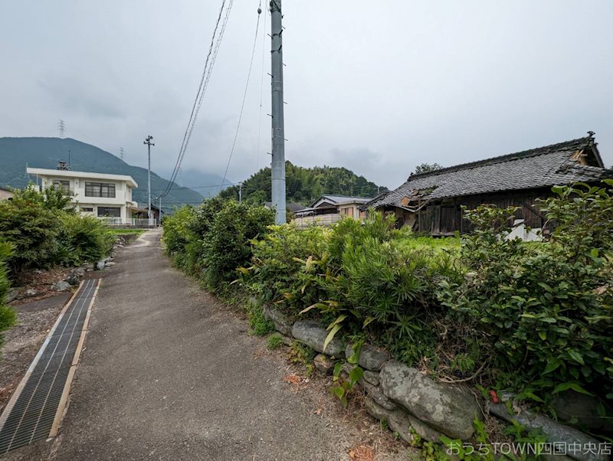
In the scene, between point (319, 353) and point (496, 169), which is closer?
point (319, 353)

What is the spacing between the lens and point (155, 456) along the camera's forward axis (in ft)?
6.60

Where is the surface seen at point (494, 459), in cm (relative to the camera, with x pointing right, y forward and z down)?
(123, 164, 150)

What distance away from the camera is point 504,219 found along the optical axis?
203 cm

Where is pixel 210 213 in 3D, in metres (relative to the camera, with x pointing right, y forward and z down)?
(-2.48, 6.46, -0.44)

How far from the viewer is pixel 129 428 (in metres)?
2.30

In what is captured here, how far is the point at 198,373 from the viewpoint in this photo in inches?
120

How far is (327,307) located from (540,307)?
1.73 metres

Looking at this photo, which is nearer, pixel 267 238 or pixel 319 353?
pixel 319 353

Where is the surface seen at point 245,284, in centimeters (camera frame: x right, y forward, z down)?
(-105, 431, 93)

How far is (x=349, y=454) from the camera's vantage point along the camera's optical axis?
1959 mm

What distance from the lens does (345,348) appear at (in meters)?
2.56

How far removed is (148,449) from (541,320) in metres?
3.06

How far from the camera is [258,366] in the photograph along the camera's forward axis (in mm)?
3096

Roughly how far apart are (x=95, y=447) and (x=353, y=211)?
27.3m

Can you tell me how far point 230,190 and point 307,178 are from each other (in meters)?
15.9

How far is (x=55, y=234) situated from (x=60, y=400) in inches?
240

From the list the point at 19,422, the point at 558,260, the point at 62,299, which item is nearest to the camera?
the point at 558,260

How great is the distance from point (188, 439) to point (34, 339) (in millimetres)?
3838

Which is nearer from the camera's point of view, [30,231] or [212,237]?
[212,237]

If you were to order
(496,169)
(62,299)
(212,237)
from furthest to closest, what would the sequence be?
(496,169), (62,299), (212,237)

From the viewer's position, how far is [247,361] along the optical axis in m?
3.22

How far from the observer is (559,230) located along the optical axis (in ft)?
5.77
